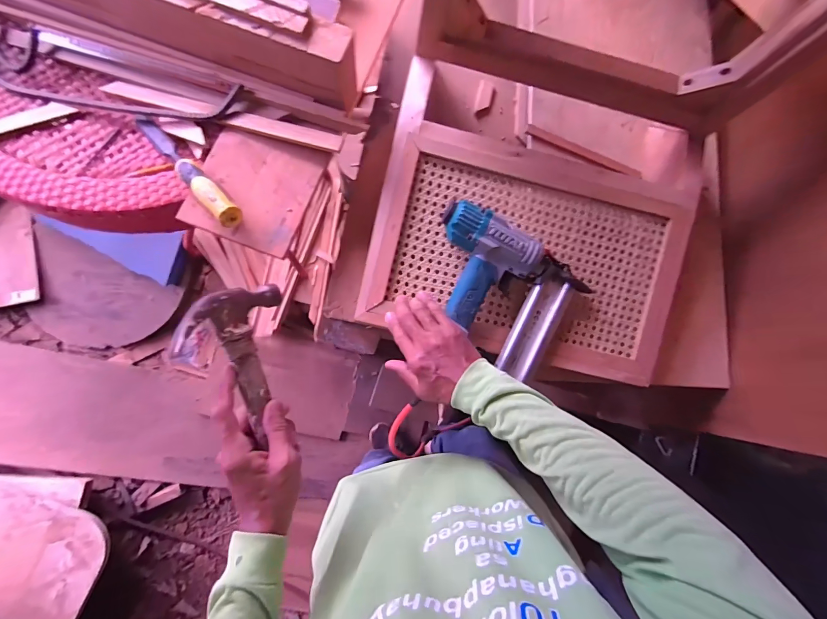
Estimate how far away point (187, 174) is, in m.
0.483
